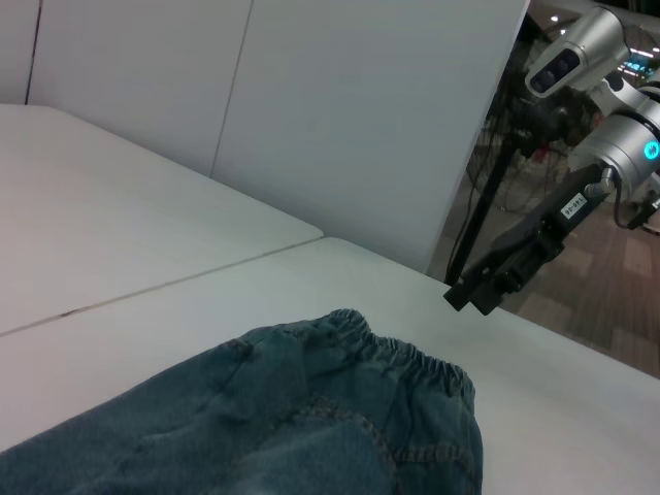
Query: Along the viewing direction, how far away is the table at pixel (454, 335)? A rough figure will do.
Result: I'd estimate 69 centimeters.
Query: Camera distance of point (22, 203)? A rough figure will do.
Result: 68 centimeters.
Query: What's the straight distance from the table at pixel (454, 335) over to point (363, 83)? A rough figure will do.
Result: 40 centimeters
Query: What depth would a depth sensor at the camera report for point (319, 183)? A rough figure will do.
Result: 94 centimeters or so.
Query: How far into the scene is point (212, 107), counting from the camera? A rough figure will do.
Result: It's about 100 centimeters away.
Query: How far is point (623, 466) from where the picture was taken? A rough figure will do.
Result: Point (623, 466) sits about 53 centimeters away.
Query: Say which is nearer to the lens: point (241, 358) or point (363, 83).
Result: Point (241, 358) sits closer.
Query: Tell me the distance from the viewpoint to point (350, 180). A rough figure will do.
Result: Roughly 92 centimeters.
